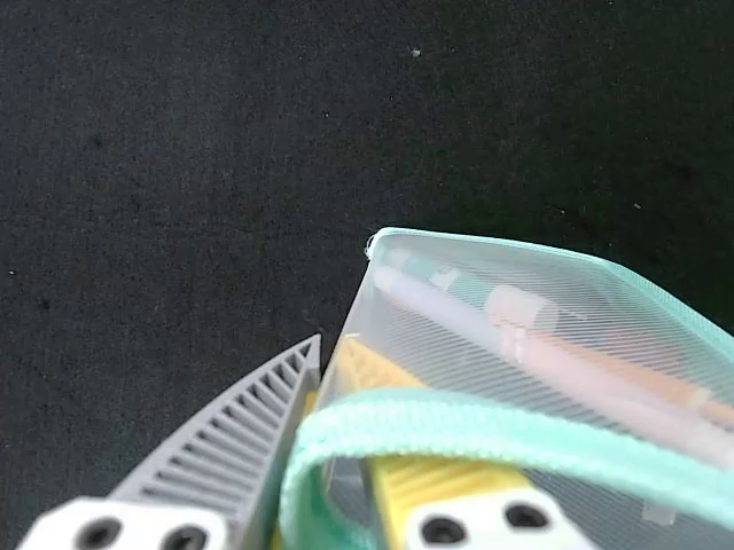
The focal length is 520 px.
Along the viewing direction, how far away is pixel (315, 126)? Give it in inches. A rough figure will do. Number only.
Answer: 8
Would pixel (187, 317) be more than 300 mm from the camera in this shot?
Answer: no
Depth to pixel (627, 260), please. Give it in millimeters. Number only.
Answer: 212
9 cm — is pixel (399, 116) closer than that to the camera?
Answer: no
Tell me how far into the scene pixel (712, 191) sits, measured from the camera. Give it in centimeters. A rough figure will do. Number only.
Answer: 21
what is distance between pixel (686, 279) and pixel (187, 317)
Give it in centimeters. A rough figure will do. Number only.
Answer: 21
